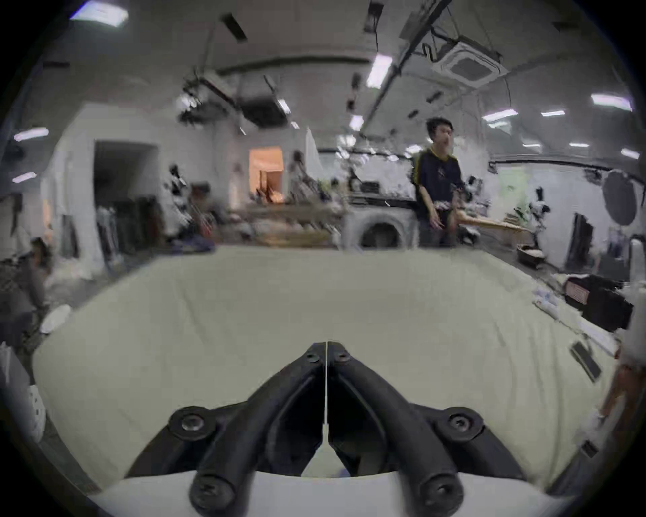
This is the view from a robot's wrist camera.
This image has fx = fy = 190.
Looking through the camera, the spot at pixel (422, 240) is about 135 cm away.
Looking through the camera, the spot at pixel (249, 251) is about 93 cm away.
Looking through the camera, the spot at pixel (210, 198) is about 505 cm away.
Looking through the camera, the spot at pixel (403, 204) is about 142 cm away.
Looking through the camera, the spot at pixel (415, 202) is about 141 cm away.
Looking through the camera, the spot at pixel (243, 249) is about 96 cm away.
